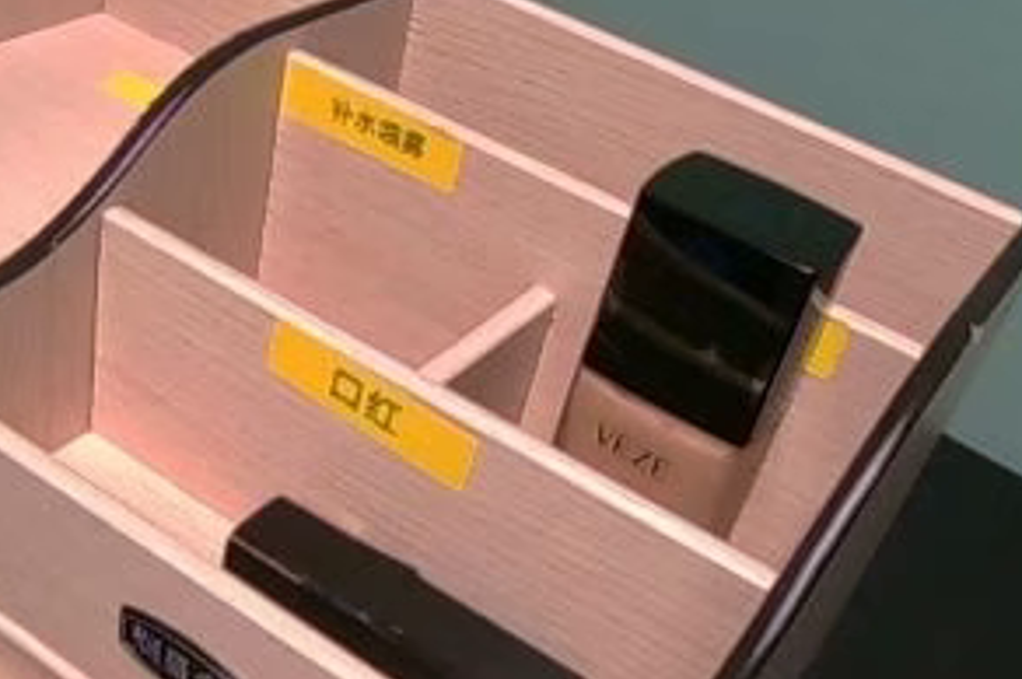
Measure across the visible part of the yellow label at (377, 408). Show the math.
Actual size ≈ 4.9 cm
Opposite edges: (270, 340), (471, 468)
Apparent size = √((471 − 270)² + (468 − 340)²) = 238 px
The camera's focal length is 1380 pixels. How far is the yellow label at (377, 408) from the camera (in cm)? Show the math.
Depth = focal length × actual size ÷ apparent size = 1380 × 4.9 ÷ 238 = 28.4 cm
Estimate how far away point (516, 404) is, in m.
0.318
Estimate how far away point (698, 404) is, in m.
0.263
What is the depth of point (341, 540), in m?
0.286
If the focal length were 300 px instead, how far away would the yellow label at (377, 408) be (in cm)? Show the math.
Depth = focal length × actual size ÷ apparent size = 300 × 4.9 ÷ 238 = 6.2 cm
